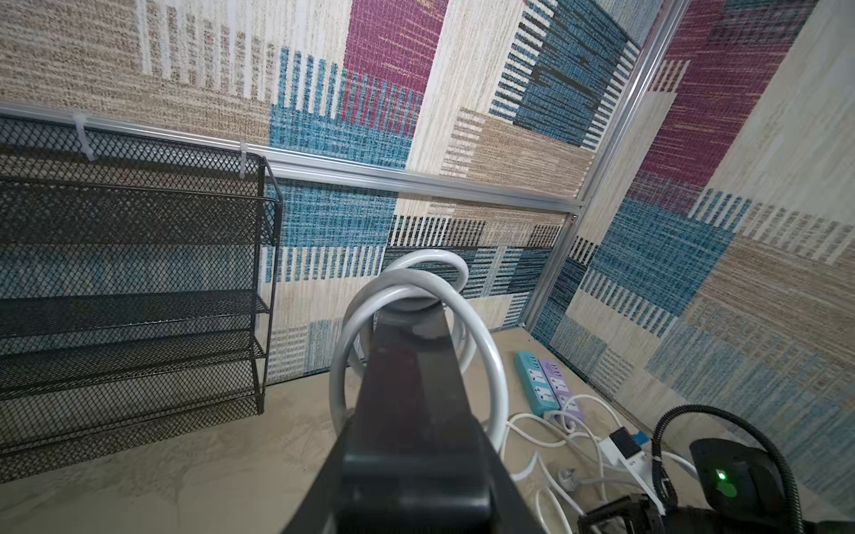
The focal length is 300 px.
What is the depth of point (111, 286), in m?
0.342
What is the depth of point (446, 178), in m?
0.529
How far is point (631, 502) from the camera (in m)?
0.398
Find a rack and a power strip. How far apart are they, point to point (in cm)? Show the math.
Rack: at (147, 379), depth: about 39.3 cm
Power strip: at (532, 379), depth: about 68.6 cm
Difference across the image: about 63.3 cm
Depth difference = 68.6 - 39.3 = 29.3 cm
Distance = sqrt(difference across the image^2 + depth difference^2) = sqrt(63.3^2 + 29.3^2) = 69.8 cm
